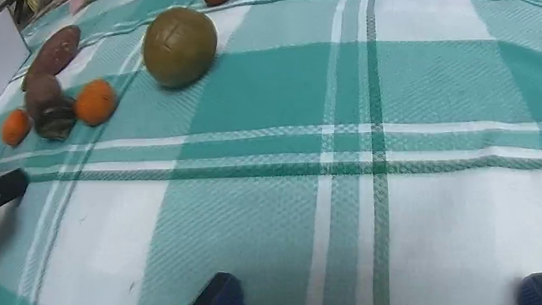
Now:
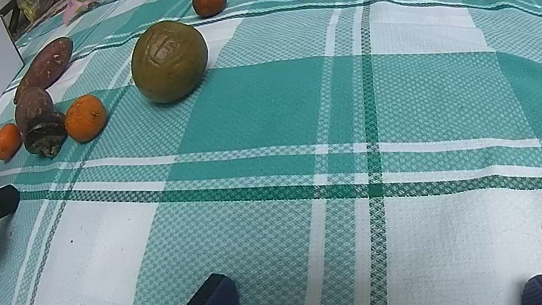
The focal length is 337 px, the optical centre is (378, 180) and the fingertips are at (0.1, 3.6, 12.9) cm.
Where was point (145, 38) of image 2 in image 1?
[156, 24]
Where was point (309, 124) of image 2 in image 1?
[315, 106]
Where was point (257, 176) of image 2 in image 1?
[266, 154]
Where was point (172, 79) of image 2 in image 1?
[183, 63]
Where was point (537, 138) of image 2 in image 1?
[535, 121]
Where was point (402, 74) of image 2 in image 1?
[406, 60]
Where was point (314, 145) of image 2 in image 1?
[320, 126]
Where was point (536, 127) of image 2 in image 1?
[535, 111]
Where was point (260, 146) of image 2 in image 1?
[269, 126]
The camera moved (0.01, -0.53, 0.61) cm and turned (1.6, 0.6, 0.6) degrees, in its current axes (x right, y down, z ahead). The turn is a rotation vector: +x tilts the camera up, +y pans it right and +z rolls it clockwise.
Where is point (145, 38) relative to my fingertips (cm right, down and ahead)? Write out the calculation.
Same point in image 1: (156, 24)
Lens distortion: too large to triangulate
Depth by eye ≈ 14.7 cm
Right of the camera ≈ -13.4 cm
Down from the camera ≈ -8.2 cm
Offset = (right, down, depth) - fingertips = (-13.4, -8.2, 14.7) - (0.1, 3.6, 12.9) = (-13.5, -11.8, 1.8) cm
Would the fingertips close on that exact spot? no
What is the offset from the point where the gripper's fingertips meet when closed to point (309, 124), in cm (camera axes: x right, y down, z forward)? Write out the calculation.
Same point in image 1: (315, 106)
Lens distortion: small
With the camera's turn undone = (315, 106) rotated by (-1.6, -0.6, -0.6) degrees = (311, 116)
Shift in y = 116 - 124 = -8 px, too small to triangulate
Depth by eye ≈ 15.8 cm
Right of the camera = (x - centre x) * depth / focal length = (309 - 378) * 15.8 / 337 = -3.2 cm
Down from the camera = (y - centre y) * depth / focal length = (124 - 180) * 15.8 / 337 = -2.6 cm
Offset = (right, down, depth) - fingertips = (-3.2, -2.6, 15.8) - (0.1, 3.6, 12.9) = (-3.3, -6.2, 2.9) cm
Would the fingertips close on that exact spot? no
